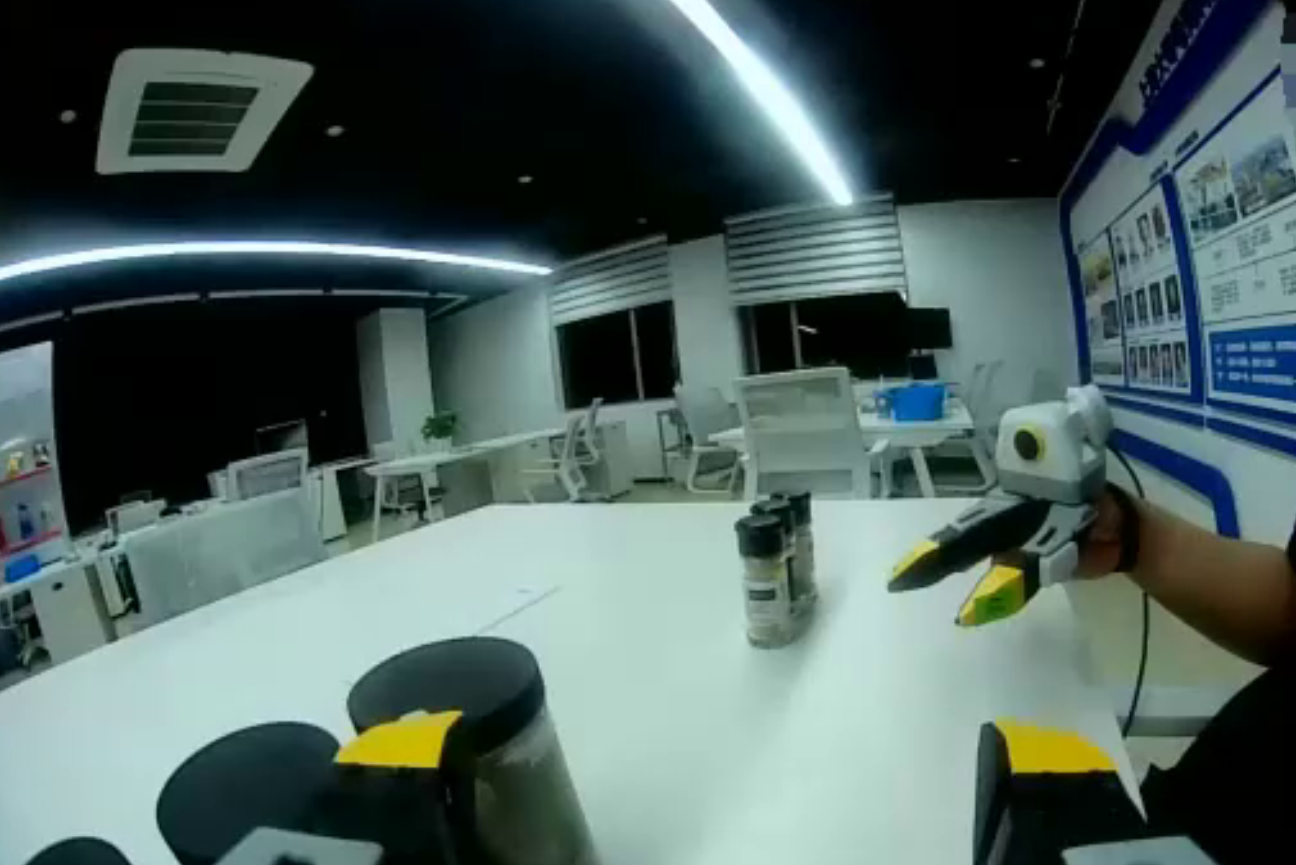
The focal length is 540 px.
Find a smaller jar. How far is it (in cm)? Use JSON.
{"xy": [760, 540], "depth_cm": 43.0}
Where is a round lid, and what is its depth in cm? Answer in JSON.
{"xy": [481, 676], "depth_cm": 18.8}
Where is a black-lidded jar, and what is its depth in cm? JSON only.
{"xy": [527, 863], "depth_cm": 16.8}
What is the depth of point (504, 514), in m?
1.131
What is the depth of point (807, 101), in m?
2.519
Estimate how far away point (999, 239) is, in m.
3.487
